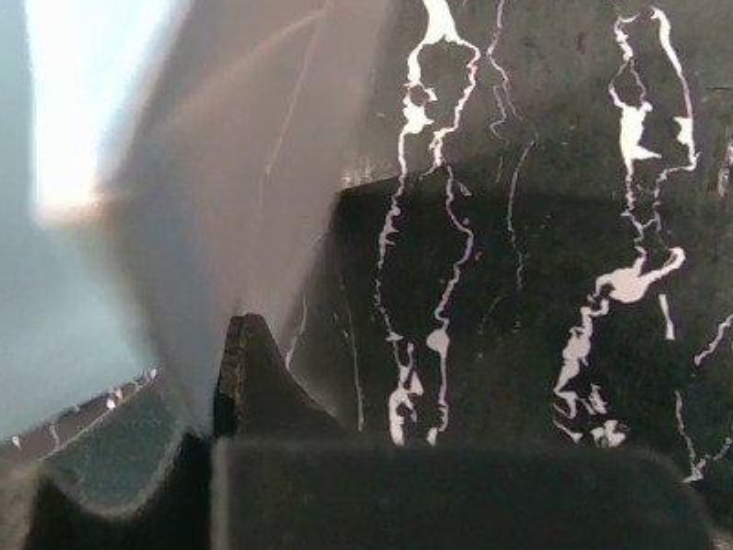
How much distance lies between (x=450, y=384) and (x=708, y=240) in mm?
80

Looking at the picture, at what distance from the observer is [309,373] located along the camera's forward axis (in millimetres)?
268

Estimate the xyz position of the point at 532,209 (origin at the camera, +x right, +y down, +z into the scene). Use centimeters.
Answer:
(4.6, -1.9, 23.0)

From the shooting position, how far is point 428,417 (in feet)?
0.802

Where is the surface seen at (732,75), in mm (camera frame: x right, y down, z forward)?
(89, -49, 205)

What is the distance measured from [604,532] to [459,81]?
22.1 cm

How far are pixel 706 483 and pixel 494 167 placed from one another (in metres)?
0.098

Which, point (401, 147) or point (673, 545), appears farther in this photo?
point (401, 147)

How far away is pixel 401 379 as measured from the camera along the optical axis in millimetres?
249

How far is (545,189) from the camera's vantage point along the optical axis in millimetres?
228

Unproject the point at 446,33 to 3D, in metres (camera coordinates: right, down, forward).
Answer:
(0.024, -0.075, 0.246)

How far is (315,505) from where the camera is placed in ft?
0.110

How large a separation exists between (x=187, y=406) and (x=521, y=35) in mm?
174

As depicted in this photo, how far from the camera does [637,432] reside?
21.3 centimetres

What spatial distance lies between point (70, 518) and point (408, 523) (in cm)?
1.9

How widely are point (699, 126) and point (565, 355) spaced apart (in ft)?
0.222

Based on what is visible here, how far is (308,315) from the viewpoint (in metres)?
0.270

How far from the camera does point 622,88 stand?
8.60 inches

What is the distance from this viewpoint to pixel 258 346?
0.123m

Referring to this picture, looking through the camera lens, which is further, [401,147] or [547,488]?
[401,147]
